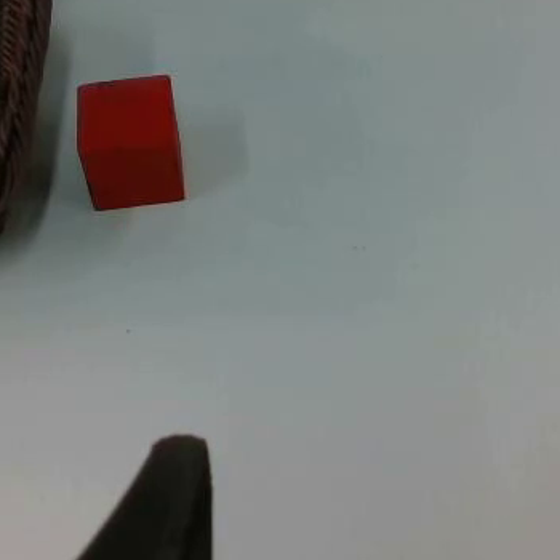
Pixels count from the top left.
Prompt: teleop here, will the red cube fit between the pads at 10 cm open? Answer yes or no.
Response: yes

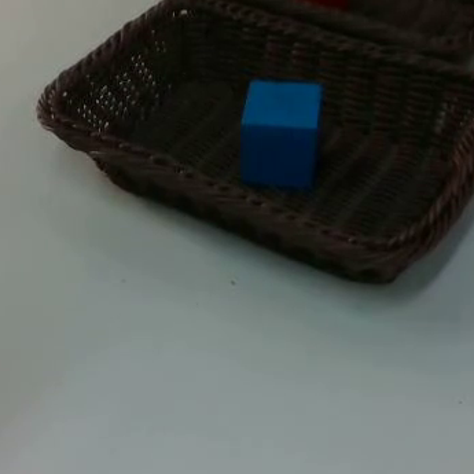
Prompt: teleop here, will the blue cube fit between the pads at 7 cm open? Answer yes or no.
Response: yes

